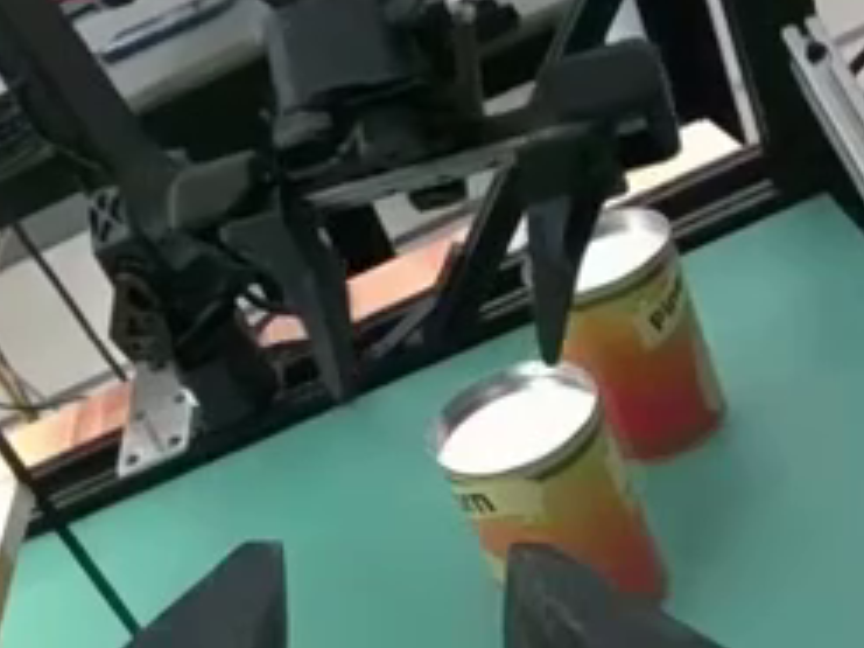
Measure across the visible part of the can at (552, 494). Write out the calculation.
Actual size ≈ 6.0 cm
Endpoints: (472, 525), (623, 468)
Size in pixels = √((623 − 472)² + (525 − 468)²) = 161 px
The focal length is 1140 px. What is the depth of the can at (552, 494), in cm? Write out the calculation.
Distance = focal length × actual size ÷ size in pixels = 1140 × 6.0 ÷ 161 = 42.5 cm
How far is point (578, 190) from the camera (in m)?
0.40
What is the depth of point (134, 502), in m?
0.71
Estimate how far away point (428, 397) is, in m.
0.66
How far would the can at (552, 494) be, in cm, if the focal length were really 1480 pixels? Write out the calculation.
Distance = focal length × actual size ÷ size in pixels = 1480 × 6.0 ÷ 161 = 55.2 cm
